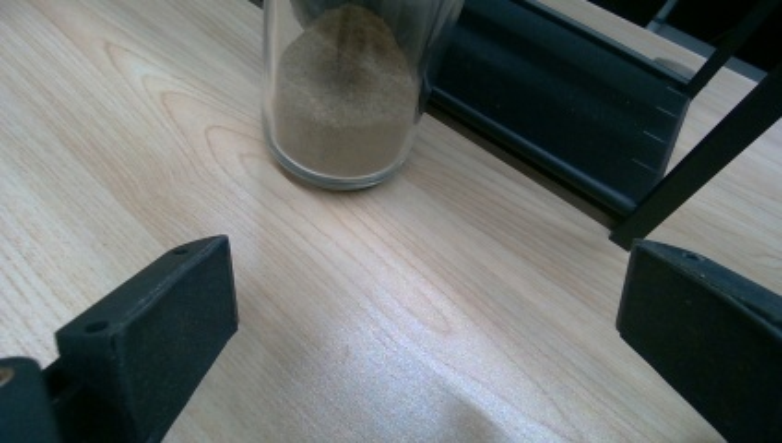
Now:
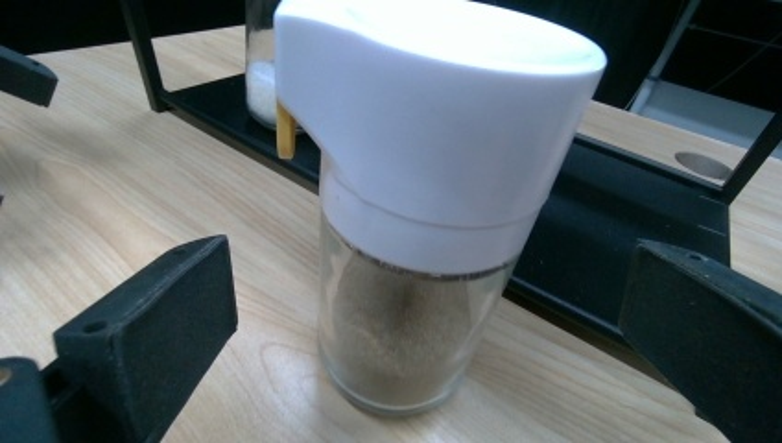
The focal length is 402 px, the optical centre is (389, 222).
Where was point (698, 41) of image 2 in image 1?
out of view
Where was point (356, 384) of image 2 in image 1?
[294, 150]
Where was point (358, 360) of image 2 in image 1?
[296, 116]
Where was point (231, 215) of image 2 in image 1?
[190, 23]
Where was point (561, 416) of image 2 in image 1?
[488, 220]
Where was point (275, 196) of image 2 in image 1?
[239, 16]
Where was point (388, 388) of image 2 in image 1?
[324, 153]
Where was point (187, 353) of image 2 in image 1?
on the gripper
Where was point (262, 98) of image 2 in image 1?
out of view
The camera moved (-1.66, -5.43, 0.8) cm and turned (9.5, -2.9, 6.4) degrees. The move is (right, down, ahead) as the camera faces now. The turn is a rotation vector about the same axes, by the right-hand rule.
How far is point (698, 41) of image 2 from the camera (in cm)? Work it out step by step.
In image 1: out of view, so can't triangulate
Estimated depth ~ 144.4 cm
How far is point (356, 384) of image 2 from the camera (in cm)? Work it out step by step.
In image 1: (294, 150)
Lens distortion: small
With the camera's turn undone = (294, 150) rotated by (-9.5, 2.9, -6.4) degrees = (313, 227)
Parallax in y = 227 - 384 = -157 px
Pixels from centre = 227 - 222 = 5 px
Depth = (focal length * move down - pixels from centre * move ahead) / parallax = (402 * (-5.43) - 5 * 0.8) / (-157) = (-2182.86 - 4) / (-157) = -2186.86 / (-157) = 13.9 cm
